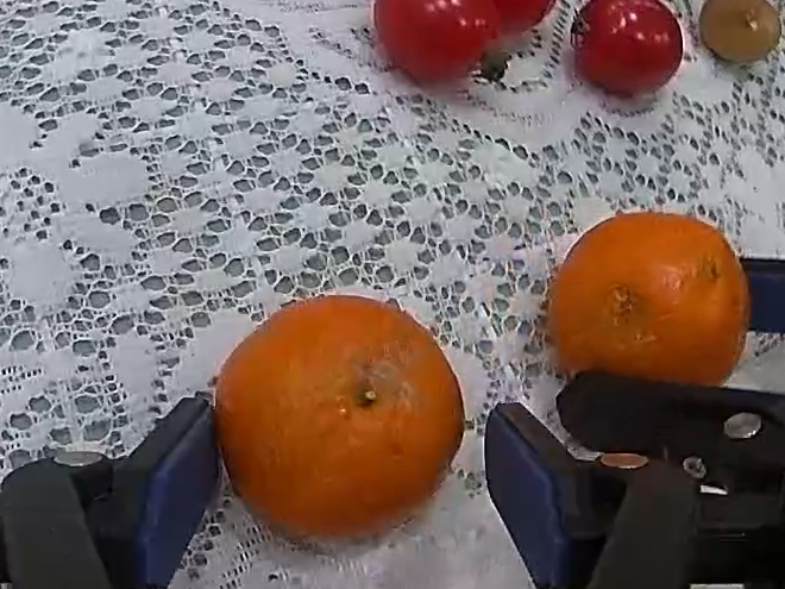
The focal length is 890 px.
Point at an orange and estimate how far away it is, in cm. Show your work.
Position in the image: (337, 405)
Opposite edges: (310, 298), (368, 533)
Apparent size = √((368 − 310)² + (533 − 298)²) = 242 px
Physical size ≈ 4.2 cm
Distance from the camera = focal length × physical size / apparent size = 890 × 4.2 / 242 = 15.4 cm
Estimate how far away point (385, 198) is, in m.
0.207
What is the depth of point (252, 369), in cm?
14.8
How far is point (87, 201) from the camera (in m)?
0.181
